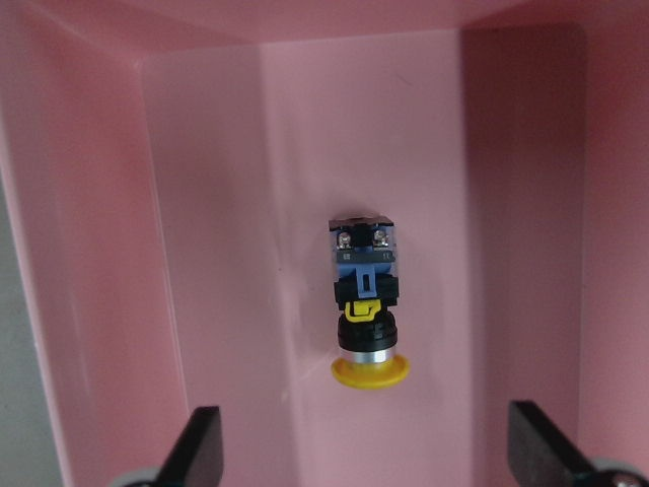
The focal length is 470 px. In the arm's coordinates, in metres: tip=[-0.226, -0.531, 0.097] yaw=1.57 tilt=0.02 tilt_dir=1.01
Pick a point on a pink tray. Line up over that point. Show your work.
Pink tray: pixel (102, 255)
Going straight down, the gripper lands at: (350, 354)
Gap right in the picture ≈ -0.103 m
Gap up in the picture ≈ 0.052 m
Picture right, in the arm's axes = (cos(yaw), sin(yaw)) = (cos(1.57), sin(1.57)) = (0.001, 1.000)
Picture up, in the arm's axes = (-sin(yaw), cos(yaw)) = (-1.000, 0.001)
Move = gap right × picture right + gap up × picture up = -0.103 × (0.001, 1.000) + 0.052 × (-1.000, 0.001) = (-0.052, -0.103) m
Target = tip + move = (-0.226, -0.531) + (-0.052, -0.103) = (-0.278, -0.634) m
Distance to move = √((-0.052)² + (-0.103)²) = 0.115 m
Lined up to begin with (within 0.02 m)? 0.115 ≥ 0.02, so no
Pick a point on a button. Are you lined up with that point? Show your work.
Button: pixel (370, 309)
Going straight down, the gripper lands at: (350, 354)
Gap right in the picture ≈ 0.009 m
Gap up in the picture ≈ 0.022 m
Picture right, in the arm's axes = (cos(yaw), sin(yaw)) = (cos(1.57), sin(1.57)) = (0.001, 1.000)
Picture up, in the arm's axes = (-sin(yaw), cos(yaw)) = (-1.000, 0.001)
Move = gap right × picture right + gap up × picture up = 0.009 × (0.001, 1.000) + 0.022 × (-1.000, 0.001) = (-0.022, 0.009) m
Target = tip + move = (-0.226, -0.531) + (-0.022, 0.009) = (-0.248, -0.522) m
Distance to move = √((-0.022)² + 0.009²) = 0.024 m
Lined up (within 0.02 m)? 0.024 ≥ 0.02, so no
